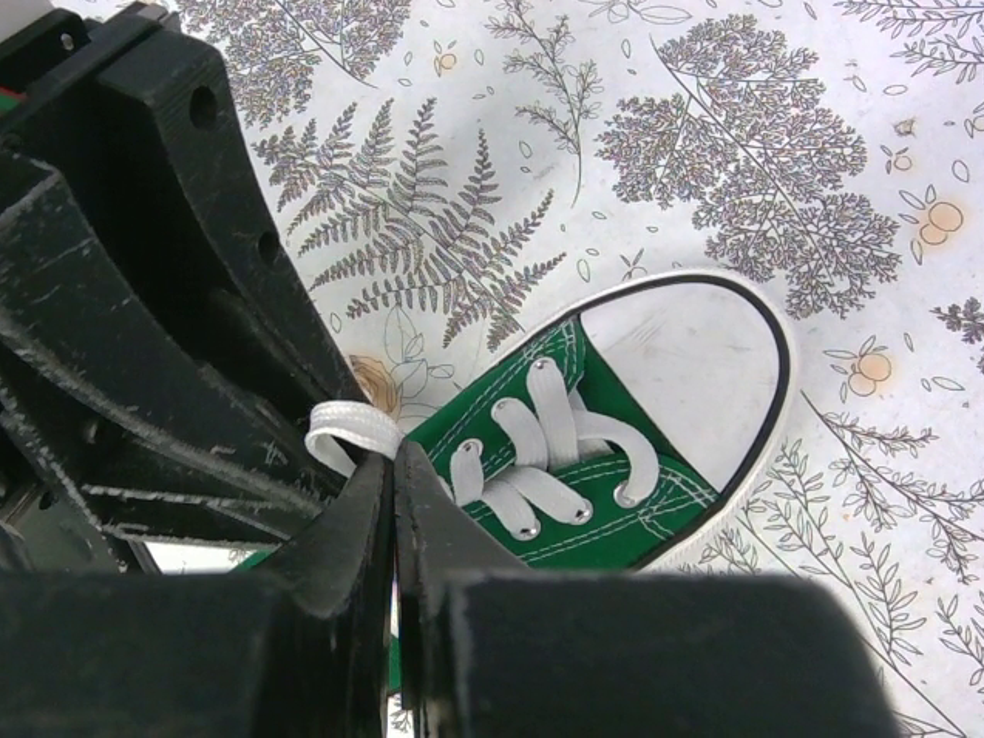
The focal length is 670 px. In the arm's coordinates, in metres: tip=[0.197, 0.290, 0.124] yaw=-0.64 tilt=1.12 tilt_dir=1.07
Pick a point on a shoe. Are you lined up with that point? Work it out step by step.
Shoe: pixel (598, 448)
Where the gripper would land if it went straight down: (483, 487)
Offset right in the image ≈ 0.043 m
Offset up in the image ≈ 0.009 m
Image right, in the arm's axes = (cos(yaw), sin(yaw)) = (cos(-0.64), sin(-0.64)) = (0.802, -0.597)
Image up, in the arm's axes = (-sin(yaw), cos(yaw)) = (0.597, 0.802)
Move = offset right × image right + offset up × image up = 0.043 × (0.802, -0.597) + 0.009 × (0.597, 0.802) = (0.040, -0.018) m
Goal = tip + move = (0.197, 0.290) + (0.040, -0.018) = (0.237, 0.272) m
Length of the move = √(0.040² + (-0.018)²) = 0.044 m
Lined up (within 0.02 m)? 0.044 ≥ 0.02, so no
